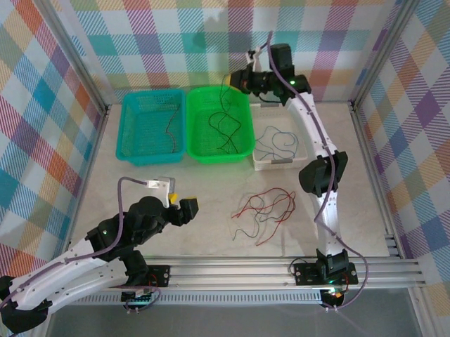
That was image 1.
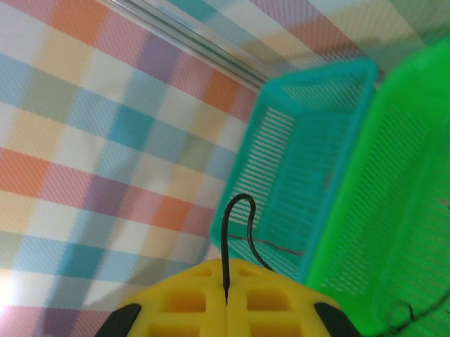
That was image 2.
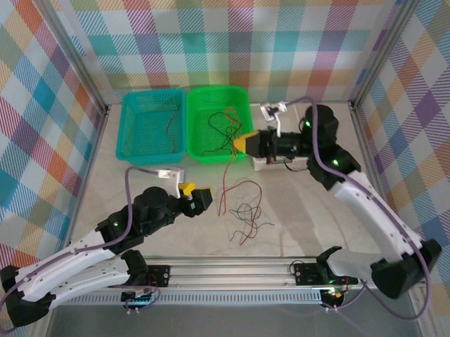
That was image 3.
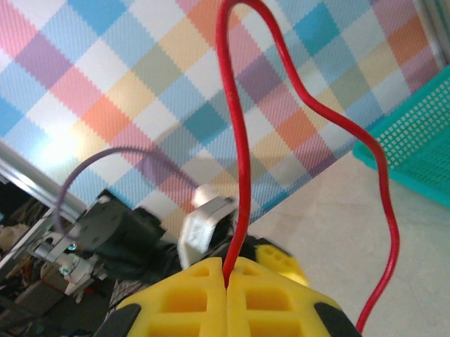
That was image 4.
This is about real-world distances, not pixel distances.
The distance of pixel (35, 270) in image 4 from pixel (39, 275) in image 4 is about 0.171 metres.
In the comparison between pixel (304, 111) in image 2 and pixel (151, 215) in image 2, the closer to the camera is pixel (304, 111) in image 2.
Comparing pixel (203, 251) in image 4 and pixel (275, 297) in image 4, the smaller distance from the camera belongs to pixel (275, 297) in image 4.
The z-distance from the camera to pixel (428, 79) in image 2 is 0.320 metres.
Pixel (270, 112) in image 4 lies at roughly 0.722 metres from the camera.
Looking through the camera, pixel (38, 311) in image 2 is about 0.658 metres away.
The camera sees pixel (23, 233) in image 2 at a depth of 0.606 metres.
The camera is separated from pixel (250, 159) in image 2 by 0.574 metres.
